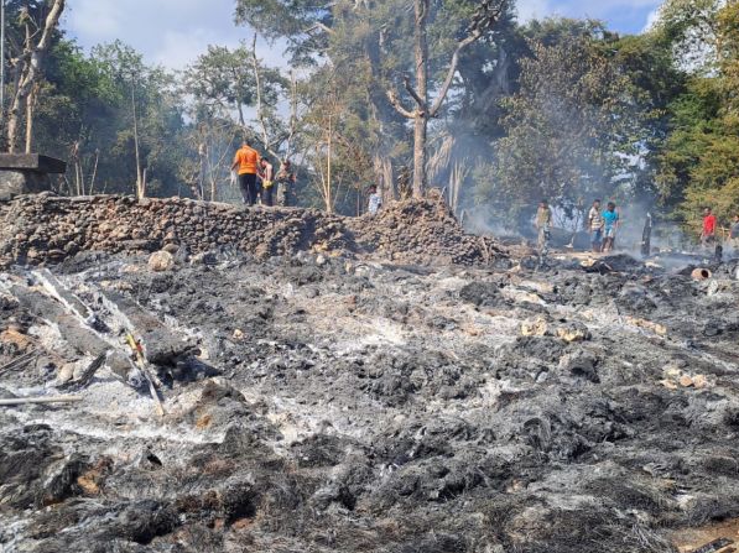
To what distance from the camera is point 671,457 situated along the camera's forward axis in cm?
516

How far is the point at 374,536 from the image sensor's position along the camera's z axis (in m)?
3.91

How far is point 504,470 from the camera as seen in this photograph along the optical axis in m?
4.88

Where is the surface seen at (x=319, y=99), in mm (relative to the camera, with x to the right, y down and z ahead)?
(-1836, -6436, 23360)

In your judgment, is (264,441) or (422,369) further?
(422,369)

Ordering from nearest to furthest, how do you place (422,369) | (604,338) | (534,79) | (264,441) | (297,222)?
(264,441) → (422,369) → (604,338) → (297,222) → (534,79)

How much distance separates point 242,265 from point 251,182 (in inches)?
103

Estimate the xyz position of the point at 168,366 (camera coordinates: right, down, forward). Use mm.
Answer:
(-2047, 920, 6412)

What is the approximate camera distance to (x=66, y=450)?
4839mm

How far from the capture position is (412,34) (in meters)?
23.4

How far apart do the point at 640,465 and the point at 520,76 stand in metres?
20.8

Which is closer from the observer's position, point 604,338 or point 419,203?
point 604,338

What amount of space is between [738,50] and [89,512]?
2527cm

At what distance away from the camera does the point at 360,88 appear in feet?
74.9

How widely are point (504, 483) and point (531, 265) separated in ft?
32.3

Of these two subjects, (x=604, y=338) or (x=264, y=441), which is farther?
(x=604, y=338)

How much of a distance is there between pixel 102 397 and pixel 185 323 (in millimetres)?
2015

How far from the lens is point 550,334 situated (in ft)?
27.9

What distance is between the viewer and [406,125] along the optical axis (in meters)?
24.8

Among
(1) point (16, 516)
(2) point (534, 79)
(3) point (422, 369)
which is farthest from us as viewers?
(2) point (534, 79)

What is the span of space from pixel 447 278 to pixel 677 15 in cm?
1952

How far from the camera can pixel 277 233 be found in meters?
11.8

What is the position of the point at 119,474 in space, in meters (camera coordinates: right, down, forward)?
(-1.83, 1.45, 4.56)
